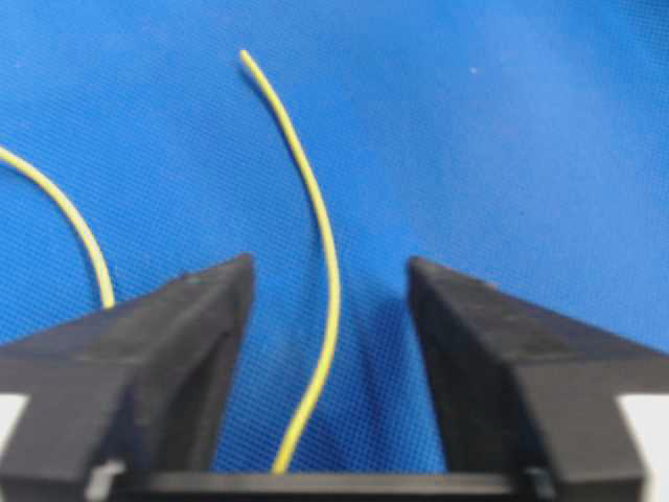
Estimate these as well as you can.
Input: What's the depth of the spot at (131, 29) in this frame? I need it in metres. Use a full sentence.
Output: Along the camera's viewing axis, the spot at (131, 29) is 0.191 metres out.
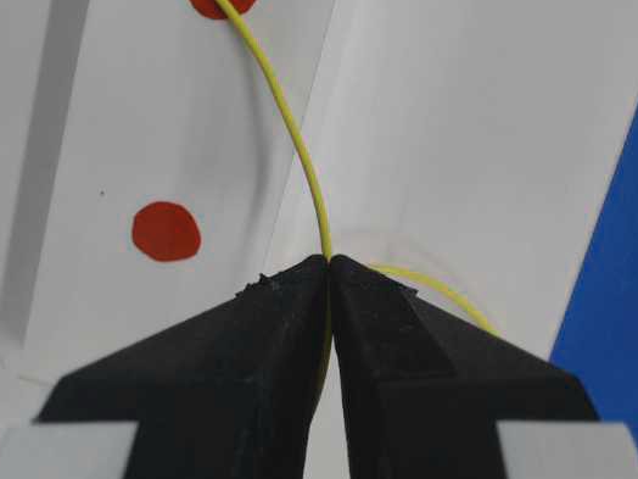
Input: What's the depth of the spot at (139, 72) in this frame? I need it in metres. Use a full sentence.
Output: Along the camera's viewing axis, the spot at (139, 72) is 0.180 metres out.
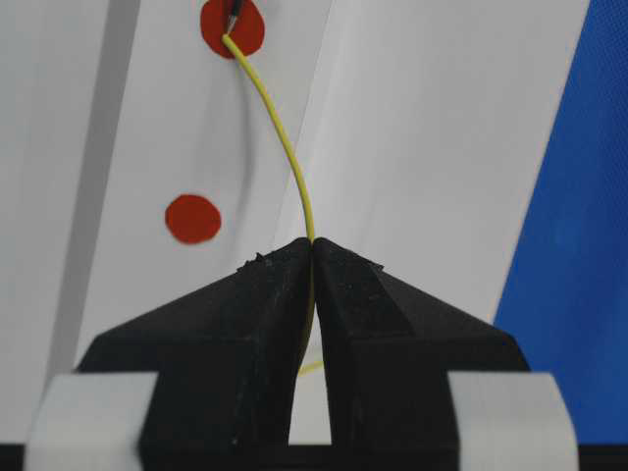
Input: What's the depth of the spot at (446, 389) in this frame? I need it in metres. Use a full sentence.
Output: Along the camera's viewing axis, the spot at (446, 389) is 0.069 metres out.
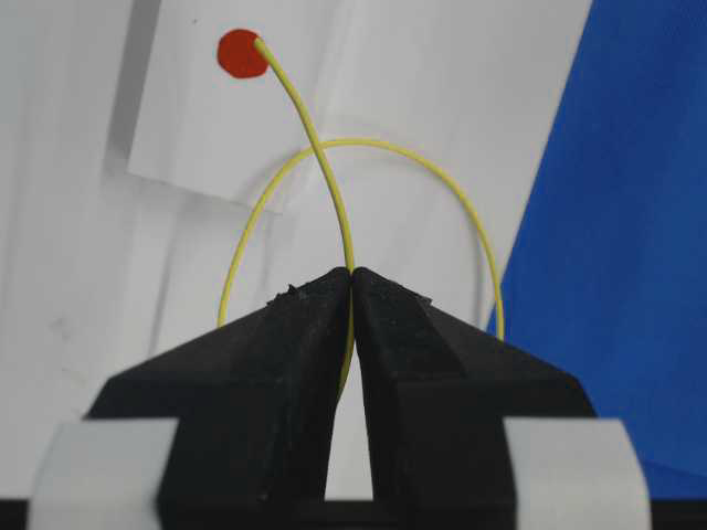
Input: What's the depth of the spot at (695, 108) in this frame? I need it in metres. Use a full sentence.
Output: Along the camera's viewing axis, the spot at (695, 108) is 0.268 metres out.
